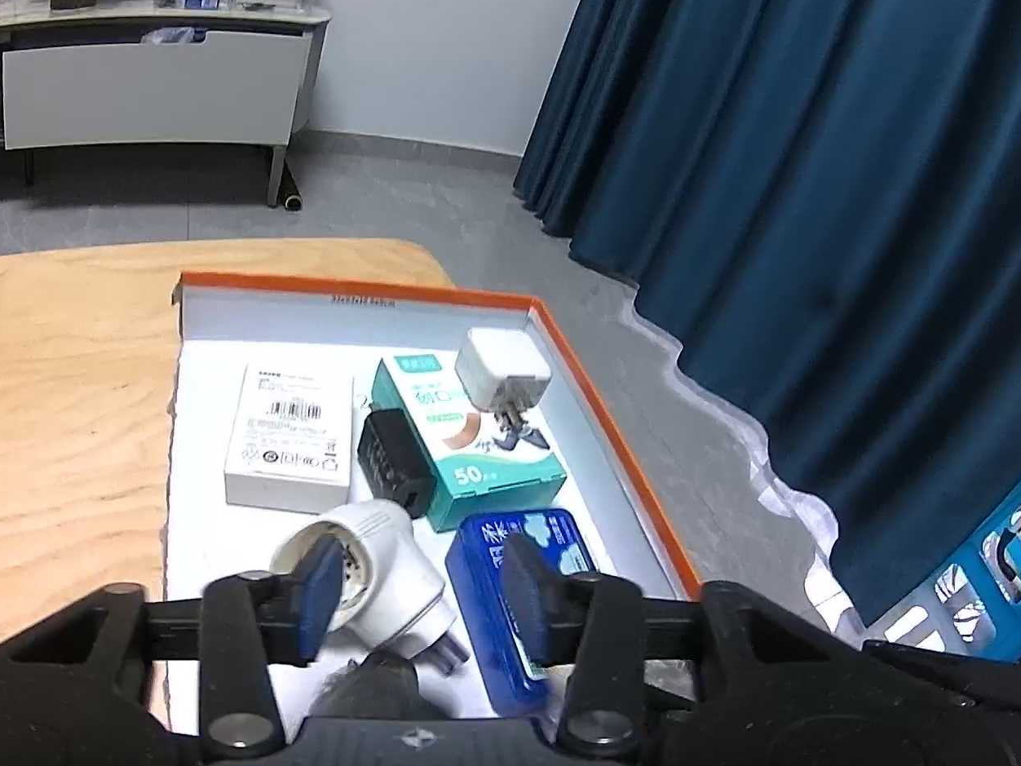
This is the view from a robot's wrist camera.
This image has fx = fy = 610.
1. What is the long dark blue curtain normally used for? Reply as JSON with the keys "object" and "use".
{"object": "curtain", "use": "blocking light and giving privacy"}
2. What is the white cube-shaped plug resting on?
The green and white box
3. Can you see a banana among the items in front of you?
No, there is no banana.
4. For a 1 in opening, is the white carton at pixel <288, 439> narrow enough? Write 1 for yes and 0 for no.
0
